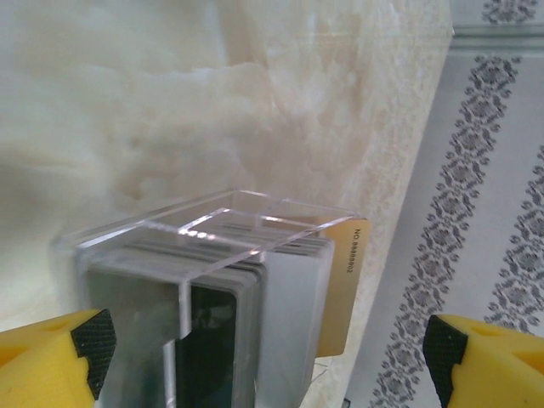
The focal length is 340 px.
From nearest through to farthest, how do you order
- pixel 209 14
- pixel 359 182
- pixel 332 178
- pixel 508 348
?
pixel 508 348 → pixel 209 14 → pixel 332 178 → pixel 359 182

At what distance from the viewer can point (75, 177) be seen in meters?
0.11

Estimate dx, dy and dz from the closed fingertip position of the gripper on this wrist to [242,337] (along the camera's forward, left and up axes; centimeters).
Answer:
(2.4, 0.9, -1.2)

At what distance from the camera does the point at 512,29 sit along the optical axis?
546 millimetres

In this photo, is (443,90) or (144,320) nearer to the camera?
(144,320)

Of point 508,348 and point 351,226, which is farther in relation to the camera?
point 351,226

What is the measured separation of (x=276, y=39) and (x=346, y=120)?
0.403 feet

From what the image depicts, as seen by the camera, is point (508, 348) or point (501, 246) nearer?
point (508, 348)

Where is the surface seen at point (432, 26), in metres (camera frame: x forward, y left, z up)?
(0.437, -0.219, 0.238)

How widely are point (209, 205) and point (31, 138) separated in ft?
0.28

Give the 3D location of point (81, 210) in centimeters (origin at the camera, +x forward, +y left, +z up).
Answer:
(11.6, 6.5, -0.1)

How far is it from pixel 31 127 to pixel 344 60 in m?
0.22

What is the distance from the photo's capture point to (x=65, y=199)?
0.363 feet

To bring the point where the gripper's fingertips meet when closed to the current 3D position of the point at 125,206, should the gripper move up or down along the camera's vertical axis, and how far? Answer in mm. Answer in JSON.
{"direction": "up", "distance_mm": 34}

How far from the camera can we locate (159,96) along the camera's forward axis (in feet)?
0.43

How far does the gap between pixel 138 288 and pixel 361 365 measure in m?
0.67

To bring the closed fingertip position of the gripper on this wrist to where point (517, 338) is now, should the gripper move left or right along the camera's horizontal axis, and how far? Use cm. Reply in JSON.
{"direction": "right", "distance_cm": 5.5}

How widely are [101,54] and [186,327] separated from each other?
93mm

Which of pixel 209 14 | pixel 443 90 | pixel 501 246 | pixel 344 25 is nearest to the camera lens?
pixel 209 14

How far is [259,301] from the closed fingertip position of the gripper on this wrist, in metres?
0.03

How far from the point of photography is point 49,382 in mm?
68

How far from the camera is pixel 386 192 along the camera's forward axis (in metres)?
0.46

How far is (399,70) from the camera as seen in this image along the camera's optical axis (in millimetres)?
369

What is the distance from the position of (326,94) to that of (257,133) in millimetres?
85

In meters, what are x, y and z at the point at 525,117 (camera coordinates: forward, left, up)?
(0.555, -0.436, 0.150)

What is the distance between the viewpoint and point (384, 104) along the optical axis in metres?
0.36

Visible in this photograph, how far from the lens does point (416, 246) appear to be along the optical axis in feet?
2.06
